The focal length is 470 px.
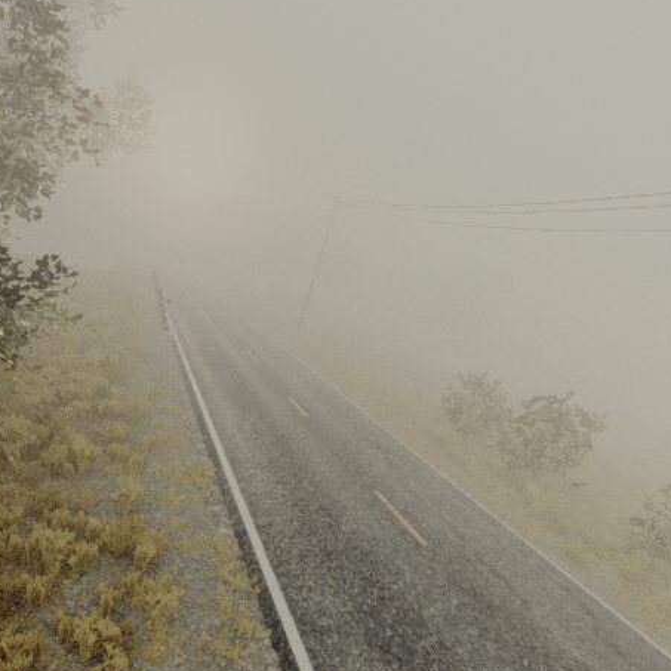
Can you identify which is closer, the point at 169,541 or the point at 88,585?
the point at 88,585

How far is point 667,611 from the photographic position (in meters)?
10.0

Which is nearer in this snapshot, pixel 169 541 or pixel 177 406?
pixel 169 541

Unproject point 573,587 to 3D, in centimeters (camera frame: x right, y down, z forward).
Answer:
(509, 541, 977)

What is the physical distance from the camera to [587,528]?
539 inches

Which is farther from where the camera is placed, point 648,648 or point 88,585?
point 648,648

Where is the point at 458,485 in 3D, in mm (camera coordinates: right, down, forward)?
(3823, 4724, 14477)

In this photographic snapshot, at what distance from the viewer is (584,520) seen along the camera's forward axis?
1416cm

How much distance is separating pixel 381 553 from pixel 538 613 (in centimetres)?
294

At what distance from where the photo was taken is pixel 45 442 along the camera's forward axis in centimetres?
952

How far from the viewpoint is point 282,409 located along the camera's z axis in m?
16.0

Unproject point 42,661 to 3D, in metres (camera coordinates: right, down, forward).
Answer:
(-3.14, 3.50, 4.66)

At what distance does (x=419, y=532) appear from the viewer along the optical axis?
9.86 meters

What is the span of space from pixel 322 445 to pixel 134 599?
8.10 metres

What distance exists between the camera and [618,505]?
55.3ft

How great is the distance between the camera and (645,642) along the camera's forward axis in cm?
847

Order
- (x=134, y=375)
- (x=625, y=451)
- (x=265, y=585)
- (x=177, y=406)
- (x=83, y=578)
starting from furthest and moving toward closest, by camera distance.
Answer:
1. (x=625, y=451)
2. (x=134, y=375)
3. (x=177, y=406)
4. (x=265, y=585)
5. (x=83, y=578)

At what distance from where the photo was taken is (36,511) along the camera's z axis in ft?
23.5

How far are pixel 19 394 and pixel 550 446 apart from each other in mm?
16182

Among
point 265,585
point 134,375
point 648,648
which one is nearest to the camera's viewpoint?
point 265,585
